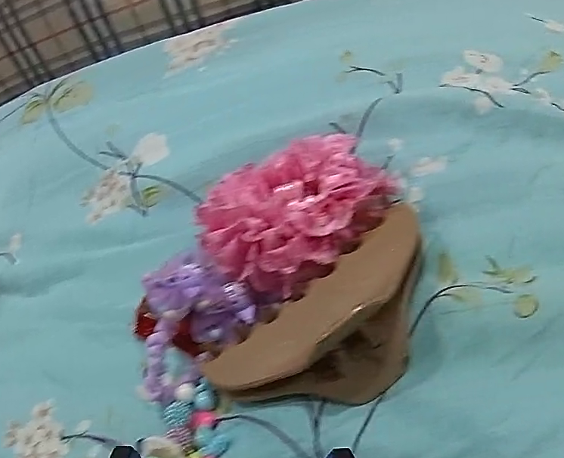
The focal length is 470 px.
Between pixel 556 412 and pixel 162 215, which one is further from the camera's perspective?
pixel 162 215

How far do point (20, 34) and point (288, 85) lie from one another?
271 mm

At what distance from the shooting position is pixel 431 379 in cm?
16.2

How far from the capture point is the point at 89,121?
13.83 inches

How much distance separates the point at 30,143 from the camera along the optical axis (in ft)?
1.174

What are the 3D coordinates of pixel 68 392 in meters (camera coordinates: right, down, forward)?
(-0.117, 0.087, 0.225)

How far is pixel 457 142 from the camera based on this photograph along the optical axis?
0.754 feet

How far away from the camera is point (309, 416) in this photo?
0.172 m

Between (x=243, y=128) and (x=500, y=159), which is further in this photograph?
(x=243, y=128)

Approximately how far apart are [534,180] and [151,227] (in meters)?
0.223

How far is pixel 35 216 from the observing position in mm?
322

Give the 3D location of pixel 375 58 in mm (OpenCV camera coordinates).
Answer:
(64, -116, 296)

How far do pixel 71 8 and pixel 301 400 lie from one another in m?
0.384

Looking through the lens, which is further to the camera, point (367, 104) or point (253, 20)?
point (253, 20)

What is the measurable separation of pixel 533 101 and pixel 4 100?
467 mm

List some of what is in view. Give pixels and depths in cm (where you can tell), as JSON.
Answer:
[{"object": "purple bead strand", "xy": [174, 341]}, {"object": "pink scrunchie", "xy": [295, 213], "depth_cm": 20.1}]

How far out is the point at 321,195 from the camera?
20.5 cm

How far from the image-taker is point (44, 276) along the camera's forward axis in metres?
0.291
